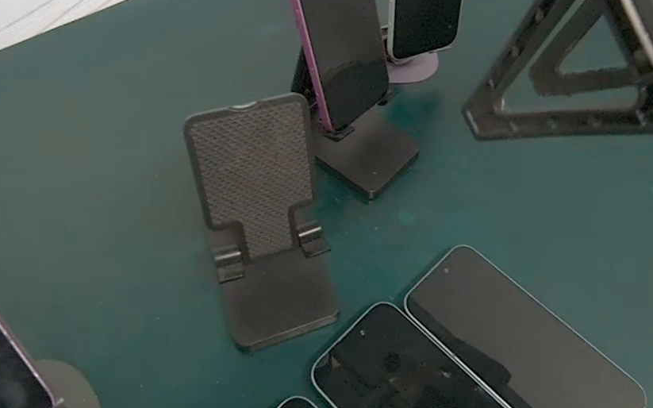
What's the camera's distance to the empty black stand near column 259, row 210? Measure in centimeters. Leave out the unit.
31.8
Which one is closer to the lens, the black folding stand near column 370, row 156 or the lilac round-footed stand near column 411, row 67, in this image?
black folding stand
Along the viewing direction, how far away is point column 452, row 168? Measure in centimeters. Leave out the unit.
43.1
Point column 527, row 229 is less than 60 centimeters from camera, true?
yep
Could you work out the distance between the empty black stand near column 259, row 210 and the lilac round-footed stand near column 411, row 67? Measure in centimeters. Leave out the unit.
25.6
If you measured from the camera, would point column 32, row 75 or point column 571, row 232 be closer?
point column 571, row 232
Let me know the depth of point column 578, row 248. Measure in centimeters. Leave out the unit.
38.2
